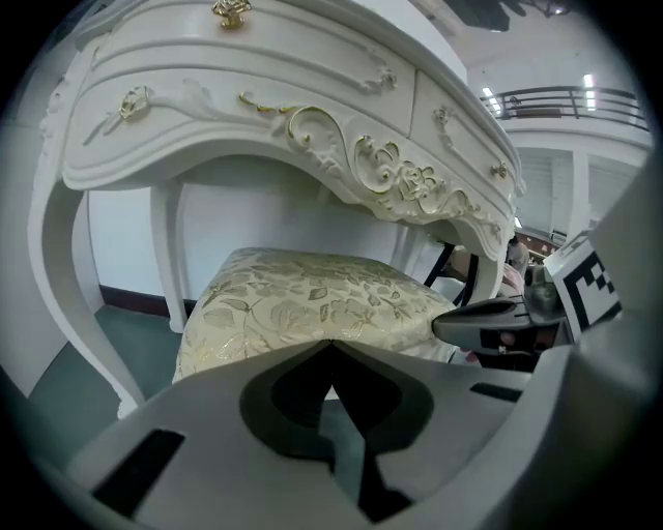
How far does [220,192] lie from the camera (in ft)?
1.40

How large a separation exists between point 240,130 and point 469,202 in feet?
0.95

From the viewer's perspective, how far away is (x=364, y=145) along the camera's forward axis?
0.12 meters

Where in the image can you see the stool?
[311,295]

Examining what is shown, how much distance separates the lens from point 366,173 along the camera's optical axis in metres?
0.13

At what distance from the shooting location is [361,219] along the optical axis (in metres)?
0.62

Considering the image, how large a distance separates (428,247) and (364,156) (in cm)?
70.9

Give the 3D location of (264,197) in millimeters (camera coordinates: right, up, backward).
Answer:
(-220, 233, -481)

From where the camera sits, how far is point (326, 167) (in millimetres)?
116

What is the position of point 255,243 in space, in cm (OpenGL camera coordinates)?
(-27.3, 8.2, -53.8)

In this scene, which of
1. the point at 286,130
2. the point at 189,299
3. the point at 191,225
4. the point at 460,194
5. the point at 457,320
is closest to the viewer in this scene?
the point at 286,130

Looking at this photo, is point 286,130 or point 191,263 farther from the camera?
point 191,263

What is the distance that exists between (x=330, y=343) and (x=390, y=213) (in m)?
0.14

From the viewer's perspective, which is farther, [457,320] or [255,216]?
[255,216]

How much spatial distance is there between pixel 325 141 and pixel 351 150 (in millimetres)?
24

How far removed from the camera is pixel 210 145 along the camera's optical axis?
0.271 feet

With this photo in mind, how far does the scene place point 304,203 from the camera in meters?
0.53

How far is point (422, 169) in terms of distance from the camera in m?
0.14
